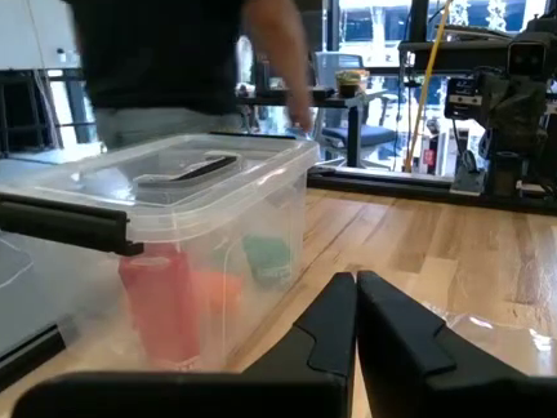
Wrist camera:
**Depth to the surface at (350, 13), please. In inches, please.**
Approximately 132.2 inches.

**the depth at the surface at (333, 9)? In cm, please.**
Approximately 338.1 centimetres.

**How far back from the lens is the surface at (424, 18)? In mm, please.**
Depth: 1083 millimetres.

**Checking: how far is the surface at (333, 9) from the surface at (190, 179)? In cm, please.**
The distance is about 346.9 centimetres.

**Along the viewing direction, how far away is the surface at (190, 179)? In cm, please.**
The depth is 34.3 centimetres.

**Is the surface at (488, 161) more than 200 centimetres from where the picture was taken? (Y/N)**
N

